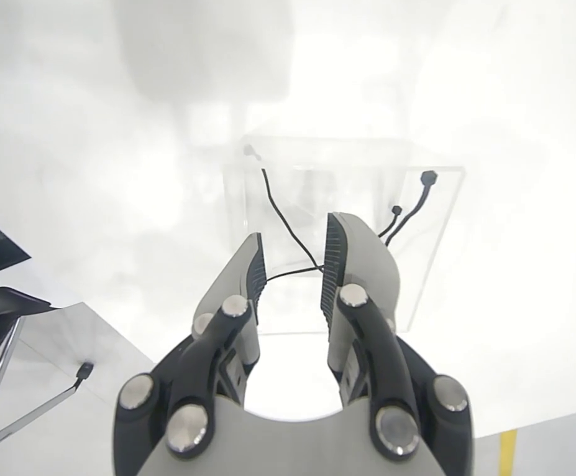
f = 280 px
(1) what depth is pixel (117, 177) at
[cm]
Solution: About 15.5 cm
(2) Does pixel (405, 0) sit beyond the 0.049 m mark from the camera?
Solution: Yes
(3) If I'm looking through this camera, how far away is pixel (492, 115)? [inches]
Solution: About 5.4 in
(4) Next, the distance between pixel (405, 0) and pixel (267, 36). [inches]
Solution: About 2.4 in
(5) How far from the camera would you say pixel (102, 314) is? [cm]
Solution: About 21.1 cm
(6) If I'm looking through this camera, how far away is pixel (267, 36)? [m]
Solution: About 0.120 m
